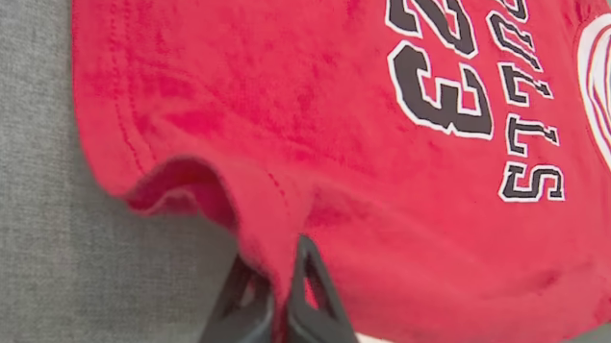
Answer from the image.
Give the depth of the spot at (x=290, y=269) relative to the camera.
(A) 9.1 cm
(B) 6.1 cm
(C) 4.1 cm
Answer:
A
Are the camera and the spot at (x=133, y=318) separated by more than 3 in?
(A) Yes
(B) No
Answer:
A
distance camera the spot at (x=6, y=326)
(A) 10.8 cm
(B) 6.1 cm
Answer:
A
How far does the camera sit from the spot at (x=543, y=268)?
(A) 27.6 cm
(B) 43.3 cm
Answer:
A
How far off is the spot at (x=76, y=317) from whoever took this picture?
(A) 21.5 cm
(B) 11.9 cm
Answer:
B
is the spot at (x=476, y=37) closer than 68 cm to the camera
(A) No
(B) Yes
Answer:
B
